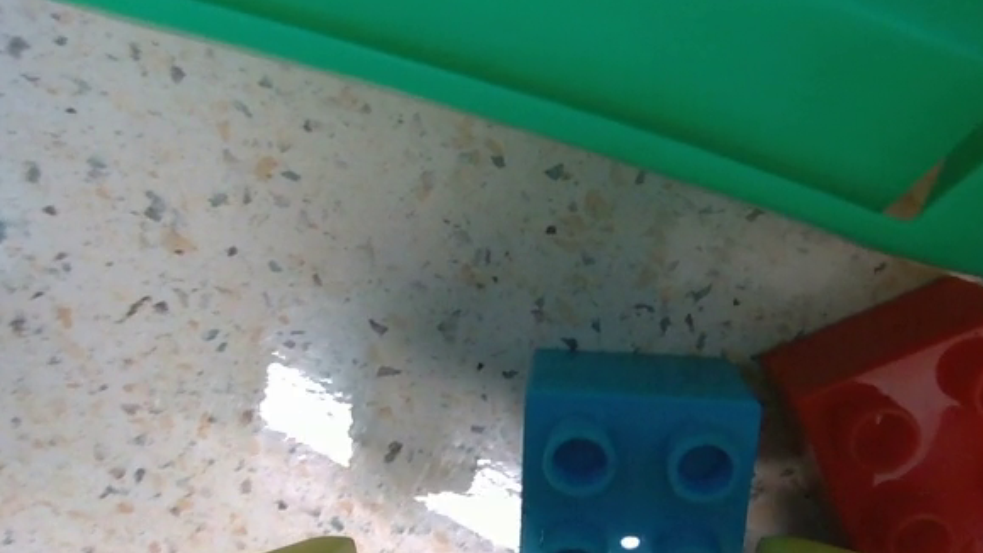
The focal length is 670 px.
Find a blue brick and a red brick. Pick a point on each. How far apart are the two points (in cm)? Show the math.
Blue brick: at (637, 518), depth ≈ 9.2 cm
Red brick: at (943, 452), depth ≈ 8.7 cm
Gap in the image plane ≈ 4.1 cm
Depth gap = 9.2 − 8.7 = 0.5 cm
Distance = √(gap in the image plane² + depth gap²) = √(4.1² + 0.5²) = 4.1 cm
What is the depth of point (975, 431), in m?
0.087
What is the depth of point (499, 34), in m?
0.061
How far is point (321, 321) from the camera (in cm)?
10.7
